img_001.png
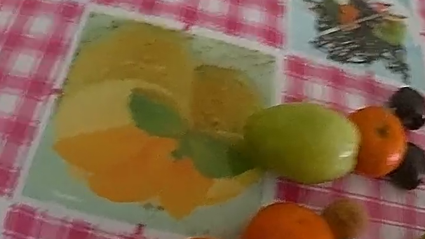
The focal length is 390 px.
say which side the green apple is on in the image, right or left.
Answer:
Right.
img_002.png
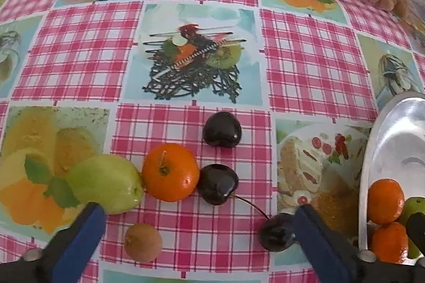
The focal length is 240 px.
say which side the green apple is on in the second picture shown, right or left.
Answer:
Left.
